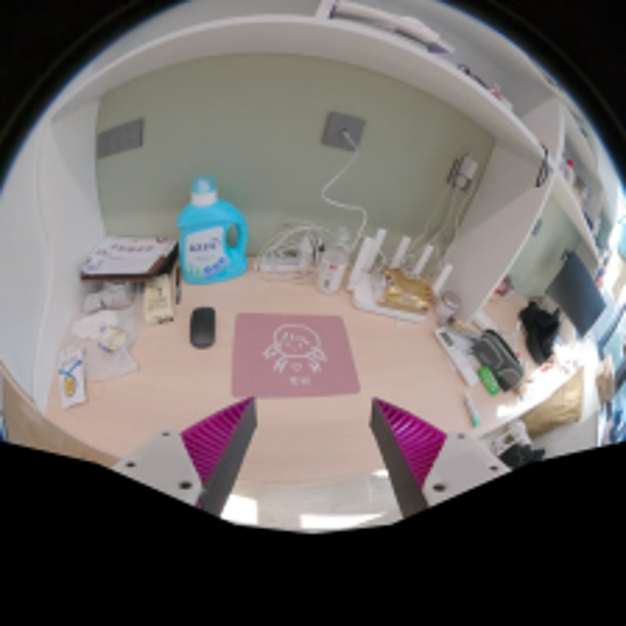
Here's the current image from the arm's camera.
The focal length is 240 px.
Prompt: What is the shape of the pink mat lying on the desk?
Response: The pink mat is roughly rectangular with rounded corners.

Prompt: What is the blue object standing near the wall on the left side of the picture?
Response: A plastic bottle with a handle

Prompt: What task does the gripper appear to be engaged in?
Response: Possibly preparing to handle items on a desk

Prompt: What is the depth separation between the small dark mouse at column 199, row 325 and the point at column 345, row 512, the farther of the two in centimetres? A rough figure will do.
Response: 42 centimeters.

